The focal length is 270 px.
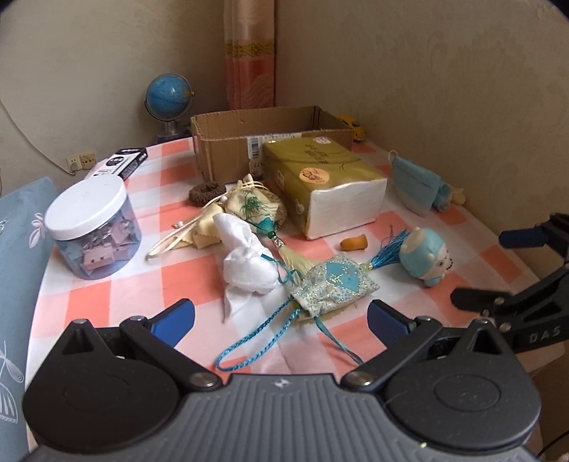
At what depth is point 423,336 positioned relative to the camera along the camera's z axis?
0.08m

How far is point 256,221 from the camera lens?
25.6 cm

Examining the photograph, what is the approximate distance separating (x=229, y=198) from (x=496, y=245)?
34.0cm

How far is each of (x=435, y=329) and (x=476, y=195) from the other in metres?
0.35

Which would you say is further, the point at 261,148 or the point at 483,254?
the point at 261,148

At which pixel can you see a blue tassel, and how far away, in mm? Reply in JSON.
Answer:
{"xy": [391, 249], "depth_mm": 251}

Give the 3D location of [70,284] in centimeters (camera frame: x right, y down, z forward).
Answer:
(-22.5, 4.8, 21.4)

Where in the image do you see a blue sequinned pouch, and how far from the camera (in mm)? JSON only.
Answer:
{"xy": [334, 288], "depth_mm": 194}

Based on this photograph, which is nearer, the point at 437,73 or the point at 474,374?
the point at 474,374

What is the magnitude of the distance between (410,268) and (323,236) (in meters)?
0.10

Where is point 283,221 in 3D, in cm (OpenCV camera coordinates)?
(0.3, -1.9, 28.9)

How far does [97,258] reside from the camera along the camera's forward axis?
0.21 m

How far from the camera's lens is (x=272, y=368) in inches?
6.63

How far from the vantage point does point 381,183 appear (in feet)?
0.85

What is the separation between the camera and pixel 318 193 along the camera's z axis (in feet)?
0.77

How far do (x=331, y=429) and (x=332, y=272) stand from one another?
6.56 inches

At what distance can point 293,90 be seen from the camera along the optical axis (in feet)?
2.50

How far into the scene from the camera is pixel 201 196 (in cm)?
30.5

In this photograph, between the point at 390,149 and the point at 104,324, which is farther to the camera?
the point at 390,149

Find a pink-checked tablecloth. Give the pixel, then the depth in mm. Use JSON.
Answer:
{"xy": [117, 295], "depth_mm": 210}
